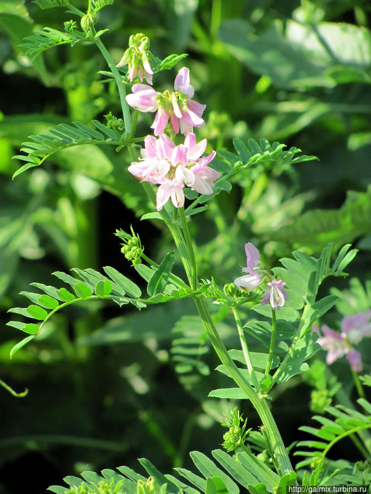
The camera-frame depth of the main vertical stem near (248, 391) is 28.4cm.
